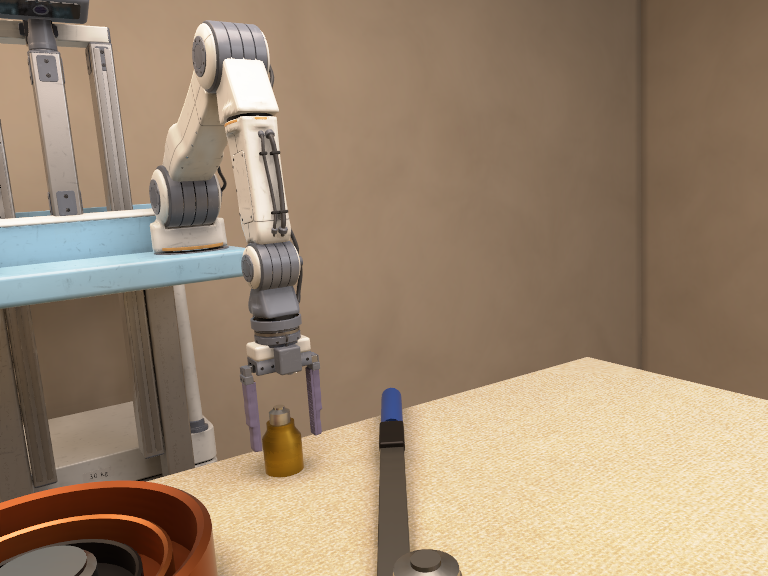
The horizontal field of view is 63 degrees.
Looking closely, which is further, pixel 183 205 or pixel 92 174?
pixel 92 174

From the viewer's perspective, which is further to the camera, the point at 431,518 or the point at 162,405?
the point at 162,405

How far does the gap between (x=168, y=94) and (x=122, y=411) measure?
88.9 cm

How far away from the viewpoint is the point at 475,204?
240.6 cm

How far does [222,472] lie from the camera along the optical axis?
3.000 ft

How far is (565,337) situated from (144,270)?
210.4 centimetres

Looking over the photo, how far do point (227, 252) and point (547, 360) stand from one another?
191.6 centimetres

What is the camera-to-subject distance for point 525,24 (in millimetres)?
2447

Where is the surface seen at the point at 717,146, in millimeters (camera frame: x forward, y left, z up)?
(2577, -1373, 582)

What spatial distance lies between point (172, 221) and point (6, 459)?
54.5cm

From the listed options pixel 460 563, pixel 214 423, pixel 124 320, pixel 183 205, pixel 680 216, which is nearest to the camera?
pixel 460 563

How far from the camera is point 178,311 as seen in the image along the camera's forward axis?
4.671 ft

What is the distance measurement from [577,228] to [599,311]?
16.18 inches

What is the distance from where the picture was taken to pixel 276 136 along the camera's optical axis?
0.834 metres

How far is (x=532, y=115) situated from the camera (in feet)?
8.244

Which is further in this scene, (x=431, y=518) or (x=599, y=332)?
(x=599, y=332)

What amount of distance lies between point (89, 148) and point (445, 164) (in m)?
1.200

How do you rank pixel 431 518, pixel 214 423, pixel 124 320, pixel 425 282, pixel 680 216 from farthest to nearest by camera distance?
pixel 680 216 > pixel 425 282 > pixel 214 423 > pixel 124 320 > pixel 431 518

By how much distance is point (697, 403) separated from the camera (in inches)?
41.62

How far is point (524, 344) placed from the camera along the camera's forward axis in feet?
8.581

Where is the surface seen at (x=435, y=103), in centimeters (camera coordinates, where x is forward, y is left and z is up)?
(226.3, -18.6, 66.7)

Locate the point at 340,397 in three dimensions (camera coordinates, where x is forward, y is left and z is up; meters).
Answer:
(2.177, 0.151, -0.381)

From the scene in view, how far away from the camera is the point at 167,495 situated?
2.317 ft
